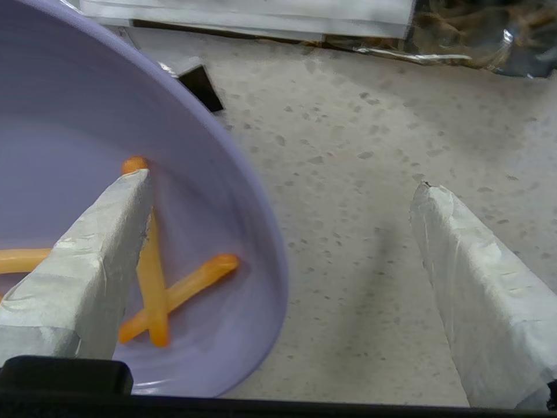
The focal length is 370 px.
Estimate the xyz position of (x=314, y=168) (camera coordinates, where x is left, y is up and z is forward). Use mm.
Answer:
(-14, 16, 152)

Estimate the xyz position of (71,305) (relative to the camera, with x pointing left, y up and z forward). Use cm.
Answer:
(4.3, -2.0, 7.4)

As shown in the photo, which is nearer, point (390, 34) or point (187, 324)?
point (390, 34)

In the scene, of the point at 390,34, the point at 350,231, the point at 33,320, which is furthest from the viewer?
the point at 350,231

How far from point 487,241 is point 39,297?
11.0 cm

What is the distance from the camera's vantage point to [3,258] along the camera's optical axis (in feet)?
0.533

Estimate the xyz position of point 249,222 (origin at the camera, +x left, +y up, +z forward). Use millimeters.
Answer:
(13, -6, 161)

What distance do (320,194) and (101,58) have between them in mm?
98

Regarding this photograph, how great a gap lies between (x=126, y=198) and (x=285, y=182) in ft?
0.219

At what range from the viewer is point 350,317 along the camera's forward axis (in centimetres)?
18.8

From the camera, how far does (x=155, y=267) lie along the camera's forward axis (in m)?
0.167

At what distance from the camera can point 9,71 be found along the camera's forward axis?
132 mm

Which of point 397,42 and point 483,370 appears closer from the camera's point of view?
point 483,370

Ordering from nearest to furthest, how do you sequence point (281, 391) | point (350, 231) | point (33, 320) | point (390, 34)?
point (33, 320), point (390, 34), point (350, 231), point (281, 391)

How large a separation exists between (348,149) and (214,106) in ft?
0.179

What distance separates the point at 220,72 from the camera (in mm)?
133

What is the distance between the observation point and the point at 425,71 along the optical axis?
5.31 inches

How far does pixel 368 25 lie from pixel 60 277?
0.377ft

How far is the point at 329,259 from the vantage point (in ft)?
0.561

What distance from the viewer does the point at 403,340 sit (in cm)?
19.6

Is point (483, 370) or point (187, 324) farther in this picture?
point (187, 324)

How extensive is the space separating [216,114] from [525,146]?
0.116 metres

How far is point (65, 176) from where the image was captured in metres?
0.155
